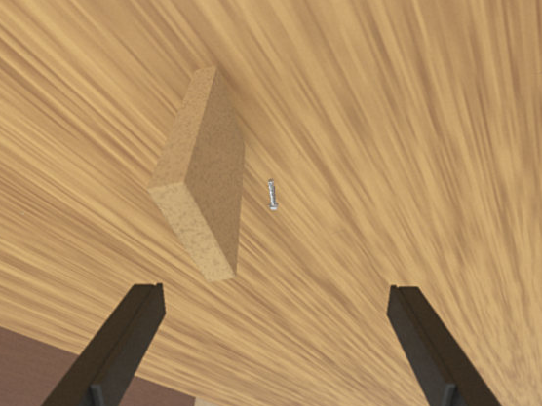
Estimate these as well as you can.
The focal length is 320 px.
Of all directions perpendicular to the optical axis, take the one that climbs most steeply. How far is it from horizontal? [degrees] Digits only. 42
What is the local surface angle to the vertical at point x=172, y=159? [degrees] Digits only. 0
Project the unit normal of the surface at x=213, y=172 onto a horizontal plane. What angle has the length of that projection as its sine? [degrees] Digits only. 90
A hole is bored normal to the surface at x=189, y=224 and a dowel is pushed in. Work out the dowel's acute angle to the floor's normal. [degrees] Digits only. 0
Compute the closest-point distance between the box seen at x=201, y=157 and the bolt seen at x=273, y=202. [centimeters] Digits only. 3
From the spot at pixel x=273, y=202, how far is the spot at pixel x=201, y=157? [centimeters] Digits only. 11
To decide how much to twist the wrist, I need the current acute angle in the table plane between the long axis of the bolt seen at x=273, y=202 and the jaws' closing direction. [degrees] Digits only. 86
